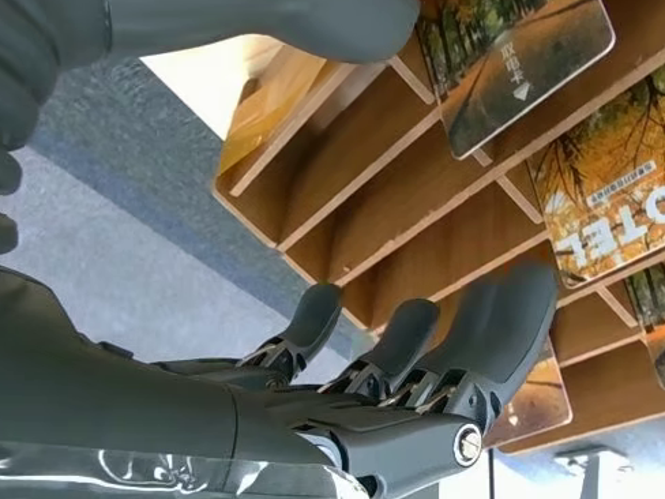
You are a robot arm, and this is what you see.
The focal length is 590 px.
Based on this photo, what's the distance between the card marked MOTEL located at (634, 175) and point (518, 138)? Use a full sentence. The 3D distance between the card marked MOTEL located at (634, 175) and point (518, 138) comes to 31mm.
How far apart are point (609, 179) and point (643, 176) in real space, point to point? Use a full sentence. The direct distance between point (609, 179) and point (643, 176) works out to 10mm.
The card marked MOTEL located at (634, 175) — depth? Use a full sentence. The camera sees the card marked MOTEL located at (634, 175) at a depth of 135mm.
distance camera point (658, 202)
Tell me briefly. The range from the camera to point (658, 202) is 129mm.
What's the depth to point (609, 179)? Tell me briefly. From the viewpoint of this photo, point (609, 179) is 142mm away.
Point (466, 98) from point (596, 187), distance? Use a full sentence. The direct distance between point (466, 98) and point (596, 187) works out to 41mm.
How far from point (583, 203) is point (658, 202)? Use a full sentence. The vector from point (658, 202) to point (583, 203) has a length of 22mm.
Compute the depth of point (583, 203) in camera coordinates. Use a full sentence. The distance between the camera and point (583, 203) comes out to 148mm.
